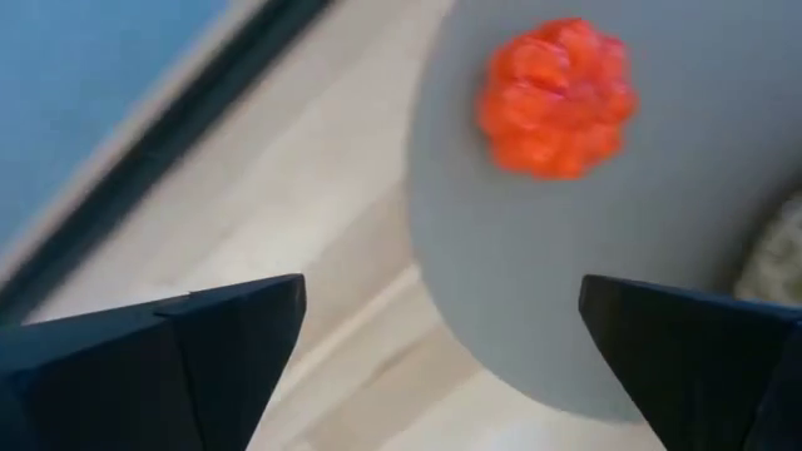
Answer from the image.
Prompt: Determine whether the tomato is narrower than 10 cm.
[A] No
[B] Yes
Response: B

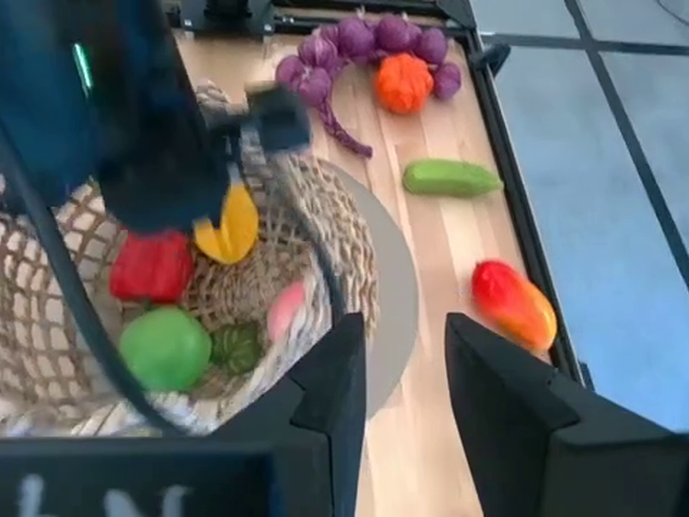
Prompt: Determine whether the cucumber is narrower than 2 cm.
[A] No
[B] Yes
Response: A

